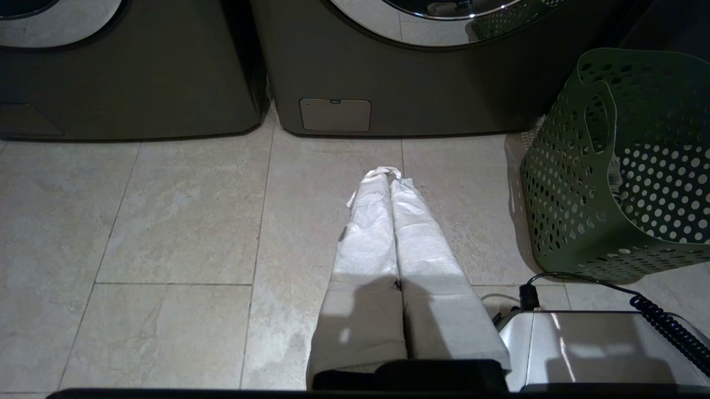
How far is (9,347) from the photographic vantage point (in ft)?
2.234

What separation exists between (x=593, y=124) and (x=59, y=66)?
96.3cm

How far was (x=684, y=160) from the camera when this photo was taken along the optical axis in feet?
2.202

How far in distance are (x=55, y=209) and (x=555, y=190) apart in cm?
107.5

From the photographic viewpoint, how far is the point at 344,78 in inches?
28.66

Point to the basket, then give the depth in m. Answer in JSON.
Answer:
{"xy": [621, 167], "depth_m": 0.810}

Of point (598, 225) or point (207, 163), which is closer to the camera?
point (598, 225)

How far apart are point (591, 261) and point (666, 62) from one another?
1.320 ft

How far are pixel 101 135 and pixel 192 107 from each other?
0.260 m

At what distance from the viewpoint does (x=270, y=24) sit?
2.024 feet

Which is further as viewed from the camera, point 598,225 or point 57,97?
point 57,97

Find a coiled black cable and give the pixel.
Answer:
(663, 322)

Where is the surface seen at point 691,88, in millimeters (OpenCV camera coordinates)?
(630, -211, 660)

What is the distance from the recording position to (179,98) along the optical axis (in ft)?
2.513

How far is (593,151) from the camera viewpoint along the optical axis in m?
0.553

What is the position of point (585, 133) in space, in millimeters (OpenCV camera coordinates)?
(375, -112, 577)

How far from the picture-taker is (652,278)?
0.763 metres

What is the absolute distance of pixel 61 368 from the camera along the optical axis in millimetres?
665
